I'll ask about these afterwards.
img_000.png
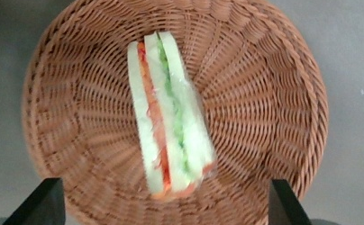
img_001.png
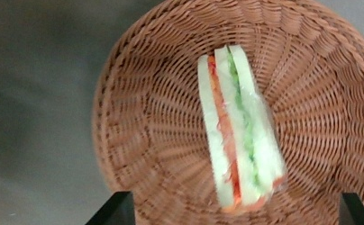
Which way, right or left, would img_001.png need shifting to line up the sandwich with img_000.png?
Left.

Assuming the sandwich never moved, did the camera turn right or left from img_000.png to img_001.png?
Left.

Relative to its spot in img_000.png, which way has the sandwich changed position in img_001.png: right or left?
Right.

